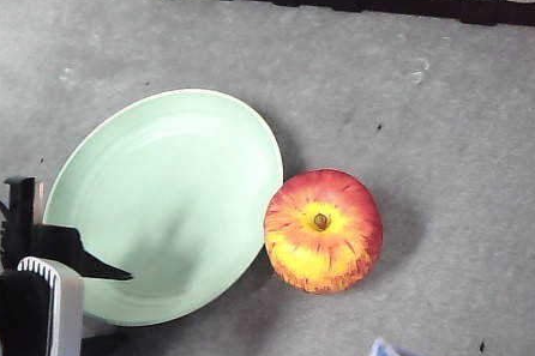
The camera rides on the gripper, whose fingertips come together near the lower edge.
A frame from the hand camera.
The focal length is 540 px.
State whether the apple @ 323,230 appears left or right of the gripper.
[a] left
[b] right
b
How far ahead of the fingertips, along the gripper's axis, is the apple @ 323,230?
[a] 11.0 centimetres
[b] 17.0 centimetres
b
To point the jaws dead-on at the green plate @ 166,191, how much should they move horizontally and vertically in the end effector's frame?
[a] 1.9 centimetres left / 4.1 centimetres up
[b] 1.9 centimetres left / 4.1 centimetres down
b
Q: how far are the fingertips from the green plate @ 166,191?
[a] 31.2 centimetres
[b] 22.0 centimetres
a
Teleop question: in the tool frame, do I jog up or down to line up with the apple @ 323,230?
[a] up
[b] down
b
